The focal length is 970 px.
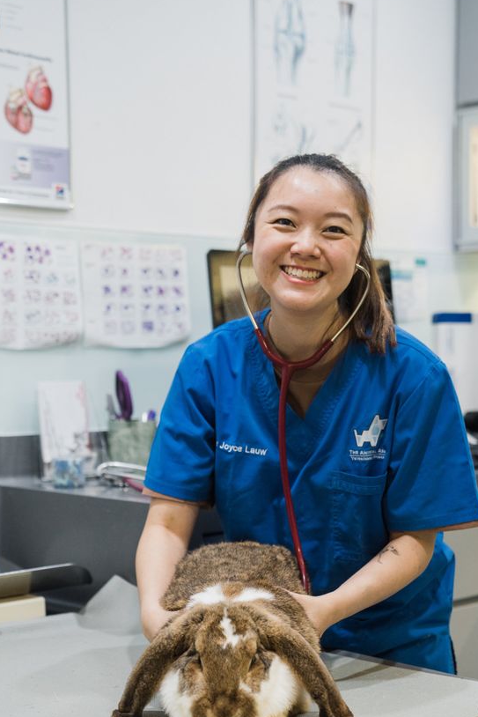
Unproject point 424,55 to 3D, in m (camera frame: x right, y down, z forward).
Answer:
(0.57, -0.93, 2.98)

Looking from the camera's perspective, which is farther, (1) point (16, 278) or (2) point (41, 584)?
(1) point (16, 278)

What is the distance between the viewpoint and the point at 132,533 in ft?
5.61

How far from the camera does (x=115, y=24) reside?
2.25 meters

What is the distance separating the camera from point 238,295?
2.26m

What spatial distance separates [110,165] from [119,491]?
2.62 ft

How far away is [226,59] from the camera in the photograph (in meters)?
2.49

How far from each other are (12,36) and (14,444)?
33.9 inches

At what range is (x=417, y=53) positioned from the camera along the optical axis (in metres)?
2.96

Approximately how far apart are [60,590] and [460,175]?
187 cm

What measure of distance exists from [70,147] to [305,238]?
40.2 inches

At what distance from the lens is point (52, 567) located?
1.71 metres

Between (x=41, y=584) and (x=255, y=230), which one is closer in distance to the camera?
(x=255, y=230)

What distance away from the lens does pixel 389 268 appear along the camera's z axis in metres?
2.63

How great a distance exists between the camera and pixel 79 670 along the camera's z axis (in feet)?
4.20

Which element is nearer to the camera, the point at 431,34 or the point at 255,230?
the point at 255,230

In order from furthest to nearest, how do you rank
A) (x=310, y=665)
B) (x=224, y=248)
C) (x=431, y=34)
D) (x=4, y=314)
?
(x=431, y=34) → (x=224, y=248) → (x=4, y=314) → (x=310, y=665)

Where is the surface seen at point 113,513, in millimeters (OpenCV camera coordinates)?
(-225, 278, 1749)

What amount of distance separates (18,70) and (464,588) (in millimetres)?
1505

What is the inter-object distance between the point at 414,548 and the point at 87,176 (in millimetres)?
1252

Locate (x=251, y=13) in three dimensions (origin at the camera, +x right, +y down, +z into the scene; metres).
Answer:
(0.03, -0.90, 2.54)

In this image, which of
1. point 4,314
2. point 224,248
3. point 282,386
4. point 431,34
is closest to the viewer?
point 282,386

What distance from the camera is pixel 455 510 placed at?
130 cm
